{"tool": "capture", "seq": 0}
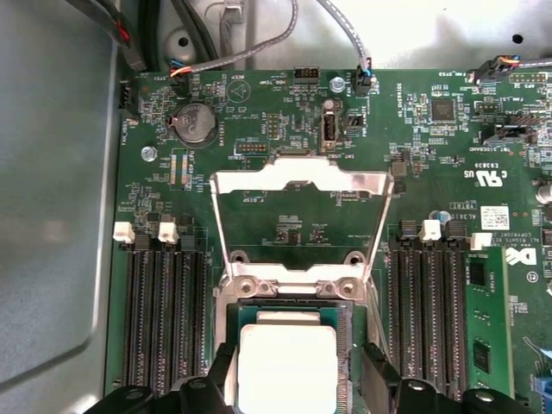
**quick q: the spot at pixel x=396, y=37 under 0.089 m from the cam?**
Nope

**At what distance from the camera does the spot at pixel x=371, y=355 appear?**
0.135 m

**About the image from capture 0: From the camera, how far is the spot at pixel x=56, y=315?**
0.132 m

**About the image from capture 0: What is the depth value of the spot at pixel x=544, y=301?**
0.157 m

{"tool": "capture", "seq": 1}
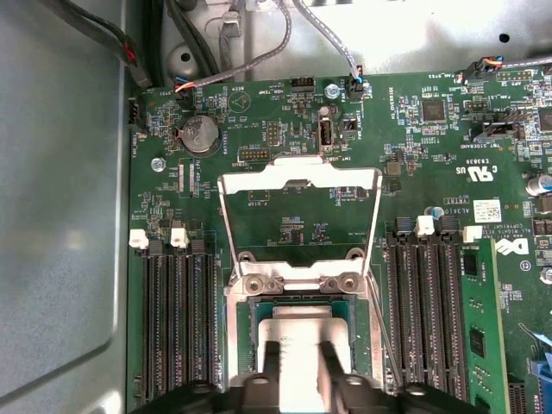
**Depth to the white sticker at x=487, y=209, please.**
0.170 m

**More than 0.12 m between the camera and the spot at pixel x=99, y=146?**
Yep

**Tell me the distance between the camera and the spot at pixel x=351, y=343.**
0.163 m

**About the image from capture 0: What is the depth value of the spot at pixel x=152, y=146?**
0.172 m

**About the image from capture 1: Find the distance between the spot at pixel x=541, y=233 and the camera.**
0.166 m

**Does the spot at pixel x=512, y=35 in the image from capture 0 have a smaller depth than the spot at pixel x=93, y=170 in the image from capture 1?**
Nope

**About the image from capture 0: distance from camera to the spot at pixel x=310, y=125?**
0.170 m

